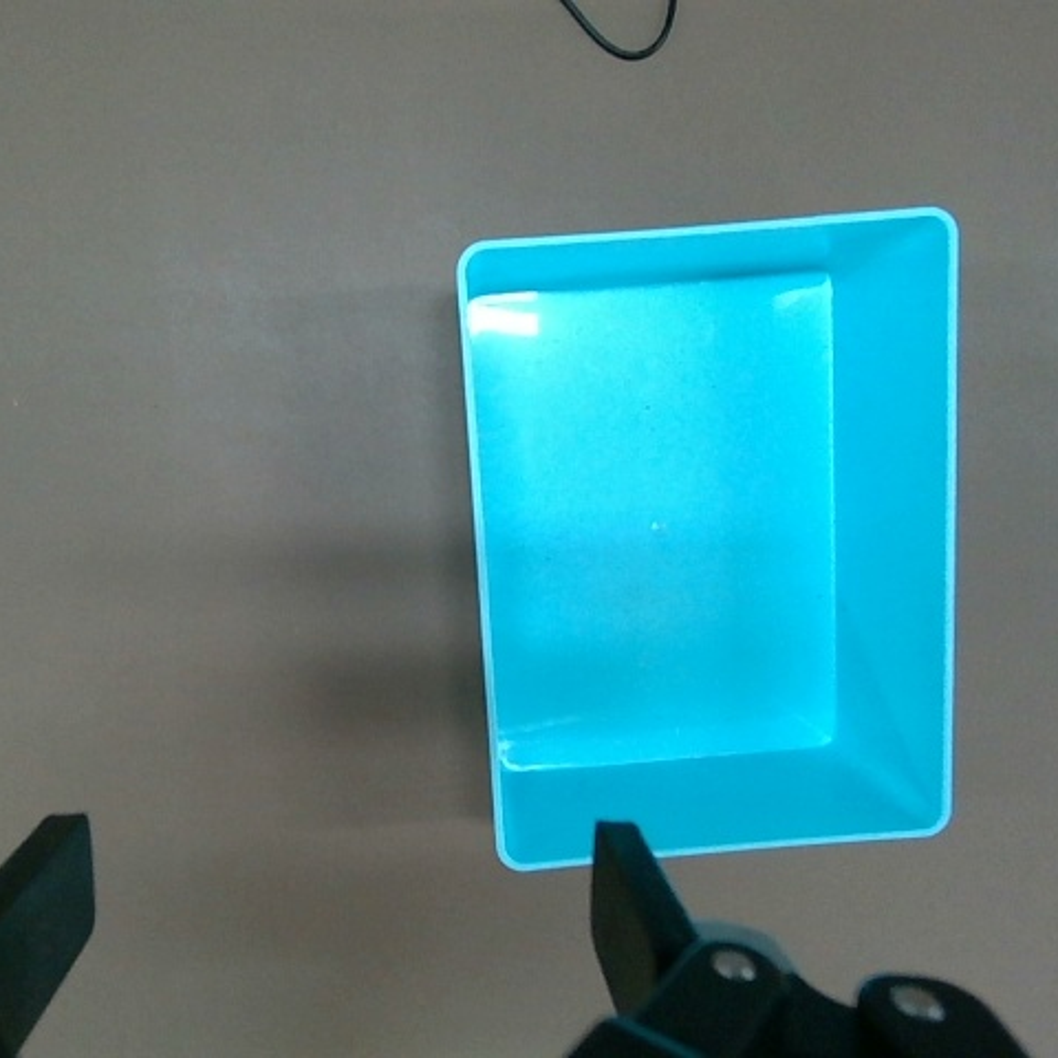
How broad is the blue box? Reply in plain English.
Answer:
Best guess: 25.5 cm.
